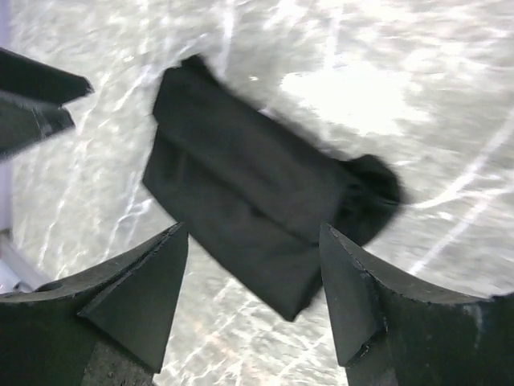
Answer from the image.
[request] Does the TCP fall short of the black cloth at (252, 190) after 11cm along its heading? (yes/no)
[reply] No
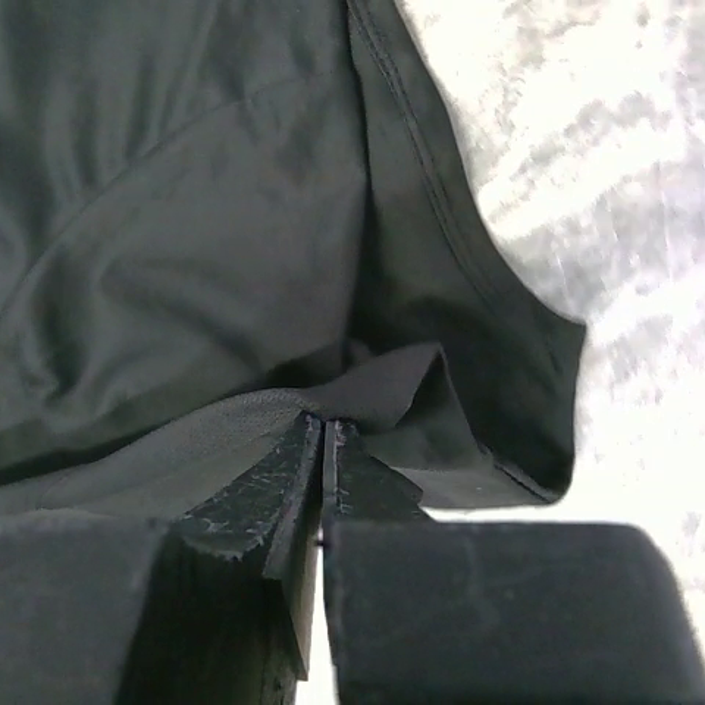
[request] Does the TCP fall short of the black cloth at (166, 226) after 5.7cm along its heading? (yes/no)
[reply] Yes
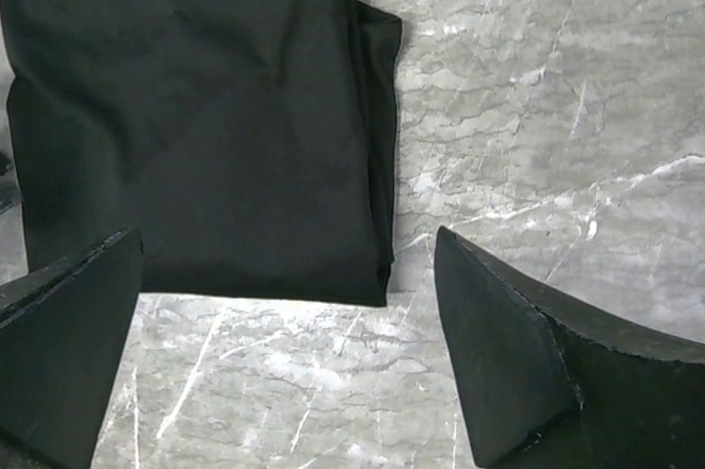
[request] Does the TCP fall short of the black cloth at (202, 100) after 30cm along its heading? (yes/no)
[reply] No
